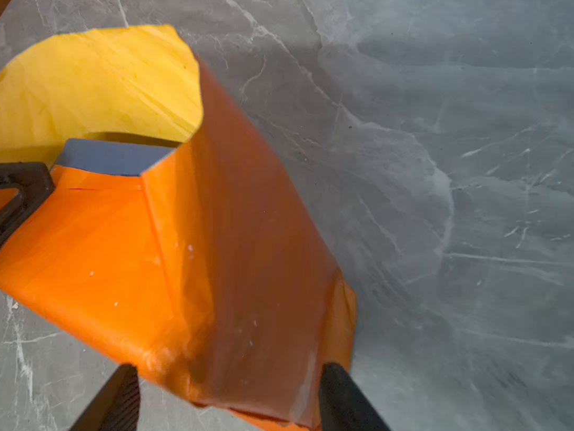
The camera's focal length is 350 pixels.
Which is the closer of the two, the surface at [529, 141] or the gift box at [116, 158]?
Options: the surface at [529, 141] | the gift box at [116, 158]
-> the gift box at [116, 158]
